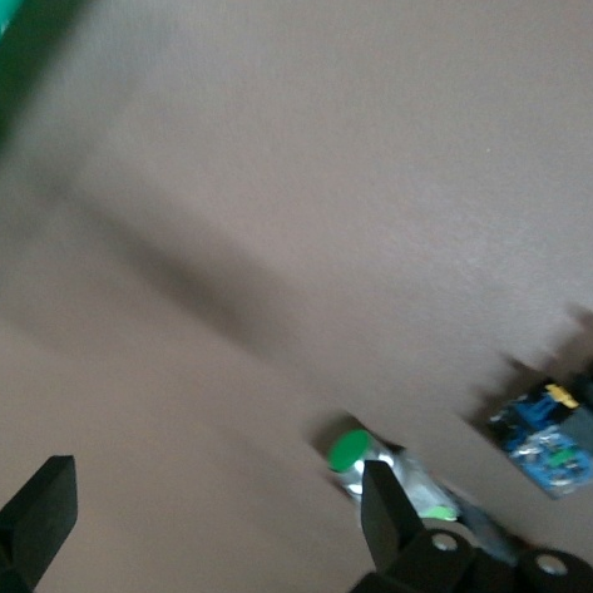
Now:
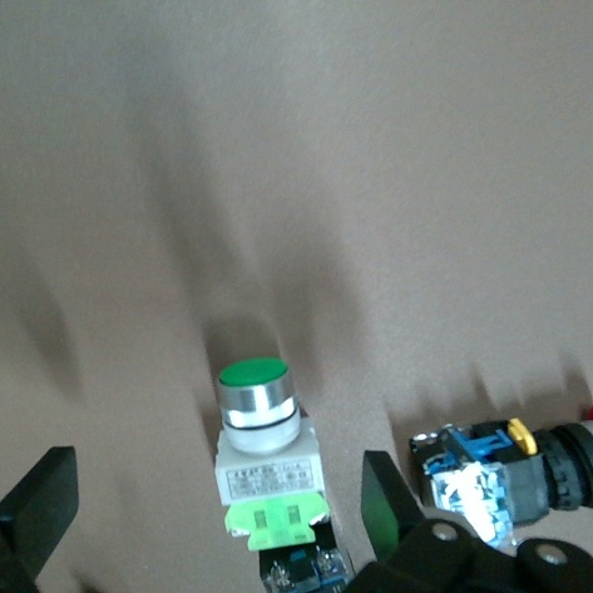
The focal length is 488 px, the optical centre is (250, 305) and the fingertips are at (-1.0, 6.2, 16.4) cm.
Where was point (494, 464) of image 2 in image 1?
[551, 428]
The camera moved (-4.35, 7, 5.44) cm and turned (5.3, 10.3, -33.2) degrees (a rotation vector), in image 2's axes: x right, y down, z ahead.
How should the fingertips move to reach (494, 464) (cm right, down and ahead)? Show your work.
In image 1: (551, 428)
Lens distortion: small
With the camera's turn undone = (551, 428) rotated by (-5.3, -10.3, 33.2) degrees = (334, 582)
Parallax in x = 334 - 494 = -160 px
Pixels from centre = 334 - 250 = 84 px
Depth = (focal length * move right - pixels from centre * move ahead) / parallax = (488 * (-4.35) - 84 * 5.44) / (-160) = (-2122.8 - 456.96) / (-160) = -2579.76 / (-160) = 16.1 cm
Right of the camera = (x - centre x) * depth / focal length = (494 - 250) * 16.1 / 488 = 8.1 cm
Down from the camera = (y - centre y) * depth / focal length = (464 - 305) * 16.1 / 488 = 5.2 cm
Offset = (right, down, depth) - fingertips = (8.1, 5.2, 16.1) - (-1.0, 6.2, 16.4) = (9.1, -1.0, -0.3) cm
Between the fingers? no
